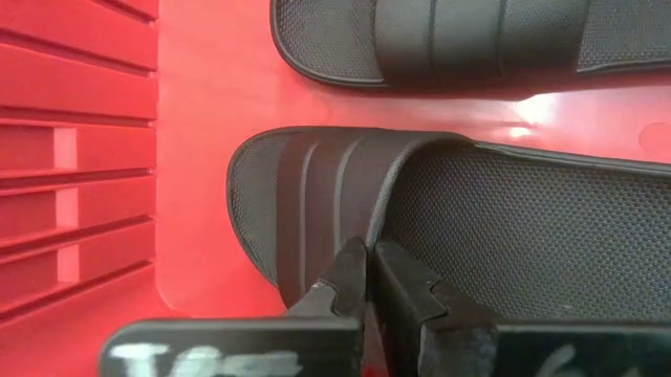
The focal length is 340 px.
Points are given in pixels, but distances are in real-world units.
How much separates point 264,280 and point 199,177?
0.080 meters

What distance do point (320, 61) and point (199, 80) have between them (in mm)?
94

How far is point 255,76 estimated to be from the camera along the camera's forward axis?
0.208m

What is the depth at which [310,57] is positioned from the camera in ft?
0.549

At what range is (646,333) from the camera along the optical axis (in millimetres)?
35

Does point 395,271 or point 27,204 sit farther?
point 27,204

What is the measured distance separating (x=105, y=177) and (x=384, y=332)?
19.3cm

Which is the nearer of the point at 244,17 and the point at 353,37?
the point at 353,37

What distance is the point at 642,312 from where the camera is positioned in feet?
0.468

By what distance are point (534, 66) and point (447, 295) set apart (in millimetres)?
101

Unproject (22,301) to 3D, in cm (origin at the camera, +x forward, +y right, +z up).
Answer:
(16.5, -15.4, -5.4)

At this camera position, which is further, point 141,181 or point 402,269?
point 141,181

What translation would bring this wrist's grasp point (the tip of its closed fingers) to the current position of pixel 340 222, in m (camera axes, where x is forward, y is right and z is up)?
(0.022, -0.009, 0.006)

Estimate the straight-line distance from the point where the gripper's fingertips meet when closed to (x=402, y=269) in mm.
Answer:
30

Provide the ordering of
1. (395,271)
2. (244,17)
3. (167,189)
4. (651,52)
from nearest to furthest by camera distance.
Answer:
(395,271) → (651,52) → (244,17) → (167,189)

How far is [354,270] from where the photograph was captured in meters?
0.079

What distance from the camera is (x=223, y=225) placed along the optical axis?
225 mm

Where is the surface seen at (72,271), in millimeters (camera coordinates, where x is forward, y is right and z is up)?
(189, -148, -46)

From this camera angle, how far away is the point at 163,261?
0.242 metres

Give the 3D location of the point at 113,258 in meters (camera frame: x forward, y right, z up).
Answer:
(0.212, -0.140, -0.043)

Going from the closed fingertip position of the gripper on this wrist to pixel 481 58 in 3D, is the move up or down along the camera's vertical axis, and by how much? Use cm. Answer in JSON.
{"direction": "up", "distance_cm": 6.8}

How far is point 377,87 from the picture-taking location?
0.166 meters

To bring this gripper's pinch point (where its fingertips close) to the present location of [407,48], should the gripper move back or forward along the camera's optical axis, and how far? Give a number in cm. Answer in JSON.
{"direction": "forward", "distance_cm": 2.6}

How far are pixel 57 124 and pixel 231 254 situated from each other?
0.118m

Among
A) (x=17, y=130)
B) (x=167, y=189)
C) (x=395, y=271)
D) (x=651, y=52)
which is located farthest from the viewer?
(x=167, y=189)

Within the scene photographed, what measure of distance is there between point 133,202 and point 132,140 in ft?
0.131

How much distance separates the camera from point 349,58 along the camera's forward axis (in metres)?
0.164
